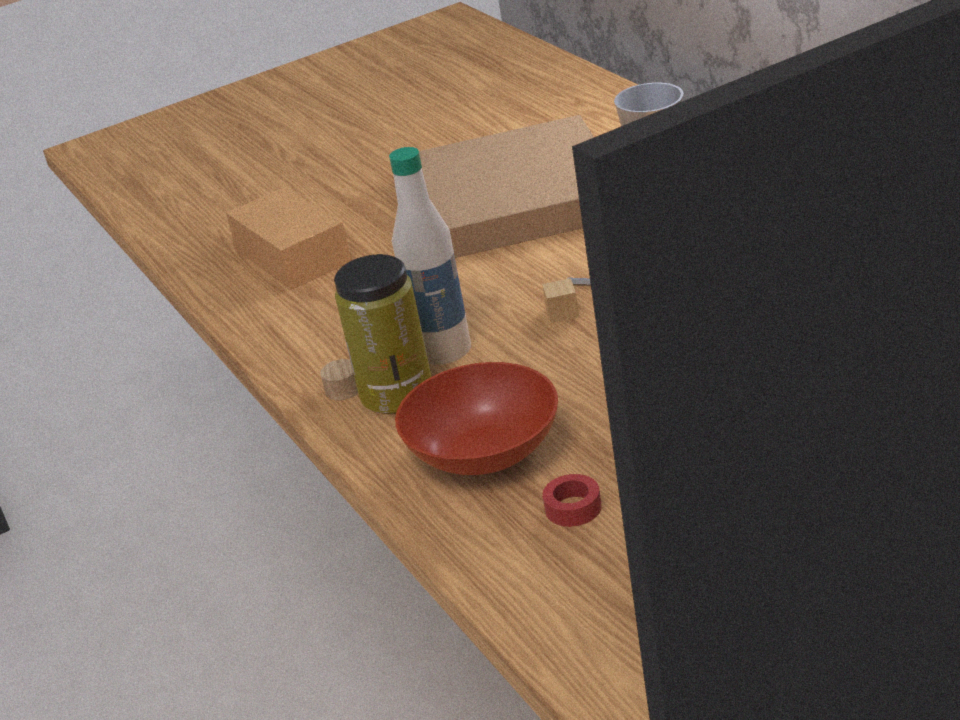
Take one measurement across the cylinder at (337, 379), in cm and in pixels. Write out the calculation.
True size ≈ 4.2 cm
Edge pixels: (333, 361), (343, 399)
Apparent size = √((343 − 333)² + (399 − 361)²) = 39 px
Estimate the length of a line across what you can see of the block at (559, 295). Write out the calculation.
True size ≈ 4.2 cm
Edge pixels: (557, 281), (564, 319)
Apparent size = √((564 − 557)² + (319 − 281)²) = 39 px
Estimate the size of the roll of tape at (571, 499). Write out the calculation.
True size ≈ 4.9 cm
Edge pixels: (544, 505), (599, 495)
Apparent size = √((599 − 544)² + (505 − 495)²) = 56 px
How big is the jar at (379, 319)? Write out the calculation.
True size ≈ 15.0 cm
Edge pixels: (364, 256), (400, 402)
Apparent size = √((400 − 364)² + (402 − 256)²) = 150 px
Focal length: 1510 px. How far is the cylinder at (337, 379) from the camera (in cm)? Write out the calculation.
Depth = focal length × true size ÷ apparent size = 1510 × 4.2 ÷ 39 = 162.6 cm
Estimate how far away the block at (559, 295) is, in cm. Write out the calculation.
Depth = focal length × true size ÷ apparent size = 1510 × 4.2 ÷ 39 = 162.6 cm
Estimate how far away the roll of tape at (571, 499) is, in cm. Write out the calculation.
Depth = focal length × true size ÷ apparent size = 1510 × 4.9 ÷ 56 = 132.1 cm
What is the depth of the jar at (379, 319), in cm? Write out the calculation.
Depth = focal length × true size ÷ apparent size = 1510 × 15.0 ÷ 150 = 151.0 cm
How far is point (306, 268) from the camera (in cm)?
176.8
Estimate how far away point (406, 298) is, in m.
1.462
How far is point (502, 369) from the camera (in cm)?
147.9
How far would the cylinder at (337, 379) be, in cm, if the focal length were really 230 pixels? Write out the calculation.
Depth = focal length × true size ÷ apparent size = 230 × 4.2 ÷ 39 = 24.8 cm
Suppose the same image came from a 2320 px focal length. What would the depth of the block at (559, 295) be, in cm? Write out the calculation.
Depth = focal length × true size ÷ apparent size = 2320 × 4.2 ÷ 39 = 249.8 cm
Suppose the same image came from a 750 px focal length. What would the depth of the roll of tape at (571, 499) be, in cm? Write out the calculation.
Depth = focal length × true size ÷ apparent size = 750 × 4.9 ÷ 56 = 65.6 cm
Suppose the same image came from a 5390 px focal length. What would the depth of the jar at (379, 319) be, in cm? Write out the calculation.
Depth = focal length × true size ÷ apparent size = 5390 × 15.0 ÷ 150 = 539.0 cm
